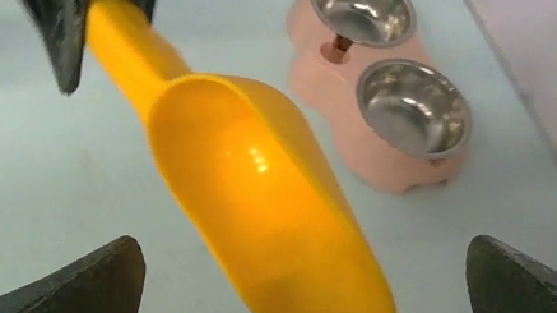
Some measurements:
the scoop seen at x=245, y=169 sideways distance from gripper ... 2.0 cm left
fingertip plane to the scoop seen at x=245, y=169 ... 4.7 cm
